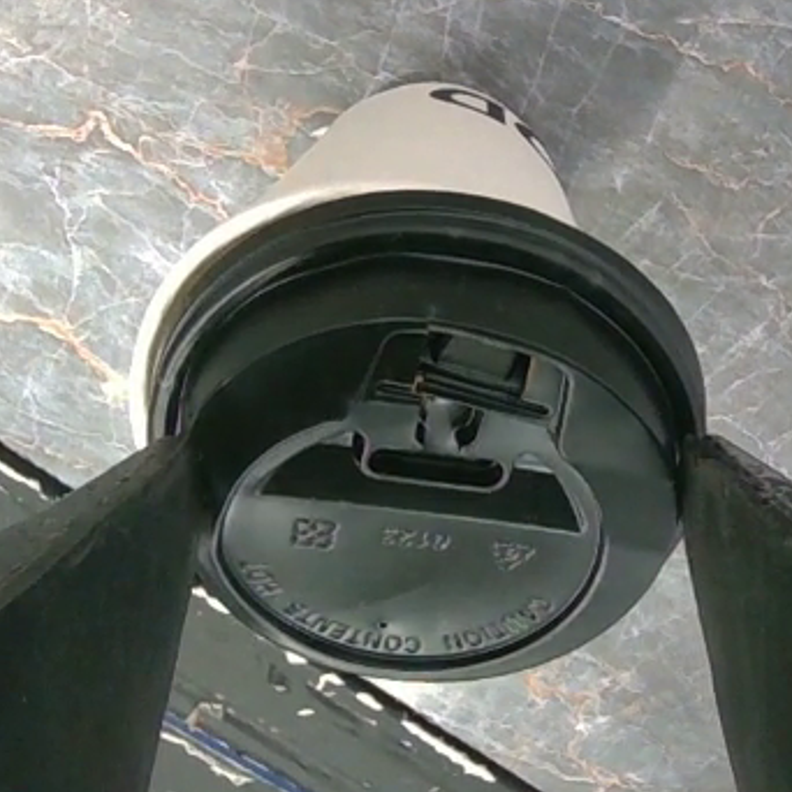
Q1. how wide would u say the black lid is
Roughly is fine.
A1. around 74 millimeters

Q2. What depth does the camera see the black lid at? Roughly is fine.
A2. around 147 millimeters

